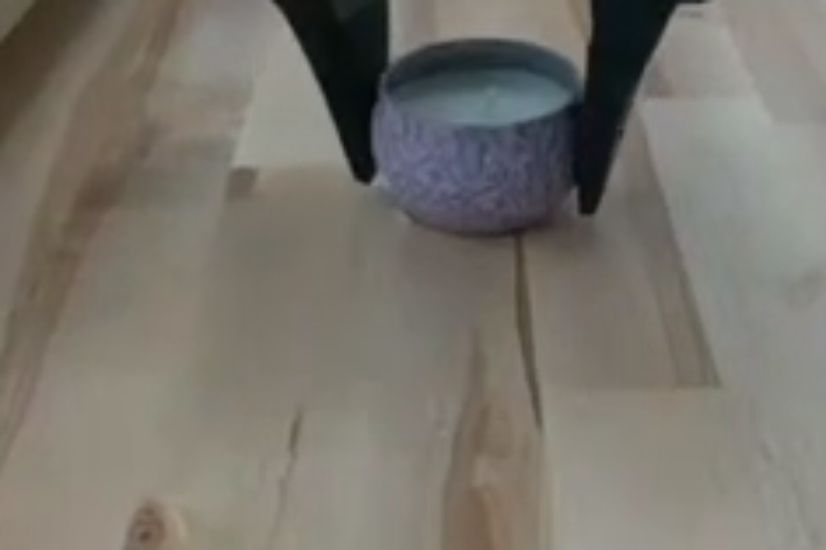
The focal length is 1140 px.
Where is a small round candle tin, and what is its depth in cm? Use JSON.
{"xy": [477, 134], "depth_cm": 29.8}
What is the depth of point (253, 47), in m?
0.419
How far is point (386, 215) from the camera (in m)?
0.329
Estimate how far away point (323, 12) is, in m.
0.299
